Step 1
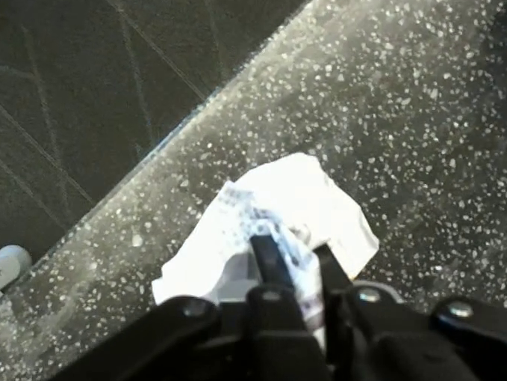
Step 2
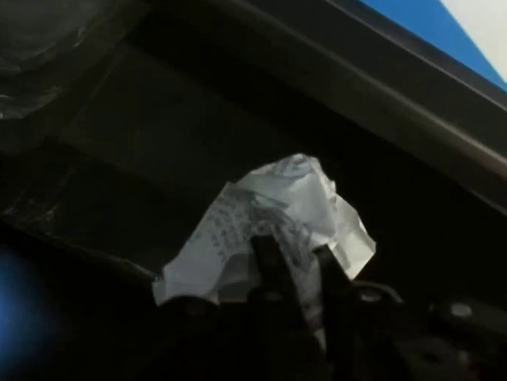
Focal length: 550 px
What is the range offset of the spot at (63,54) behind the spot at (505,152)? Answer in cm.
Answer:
7.3cm
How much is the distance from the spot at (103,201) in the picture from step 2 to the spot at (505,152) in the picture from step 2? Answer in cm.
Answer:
38.3cm
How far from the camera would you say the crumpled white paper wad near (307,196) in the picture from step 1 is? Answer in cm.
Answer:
17.1cm
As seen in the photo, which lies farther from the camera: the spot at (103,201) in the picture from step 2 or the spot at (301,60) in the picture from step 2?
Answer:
The spot at (103,201) in the picture from step 2
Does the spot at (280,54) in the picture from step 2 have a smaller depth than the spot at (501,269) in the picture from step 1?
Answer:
Yes
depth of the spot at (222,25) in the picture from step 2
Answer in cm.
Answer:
15.8cm
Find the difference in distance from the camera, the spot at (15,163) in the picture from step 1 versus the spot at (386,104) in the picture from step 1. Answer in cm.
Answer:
82.0cm
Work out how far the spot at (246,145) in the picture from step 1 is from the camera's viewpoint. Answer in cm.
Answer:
24.0cm
